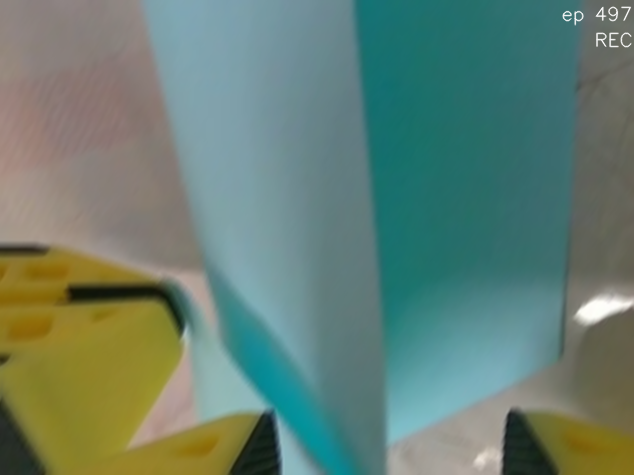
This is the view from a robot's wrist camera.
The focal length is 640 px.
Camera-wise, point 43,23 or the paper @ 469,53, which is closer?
The paper @ 469,53
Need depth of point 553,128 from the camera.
7.7 cm
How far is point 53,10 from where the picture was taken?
17.6 cm
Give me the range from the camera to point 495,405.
10.8 cm
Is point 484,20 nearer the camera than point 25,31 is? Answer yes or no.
Yes
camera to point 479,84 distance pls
7.5 cm
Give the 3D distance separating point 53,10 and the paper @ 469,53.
14.1 cm
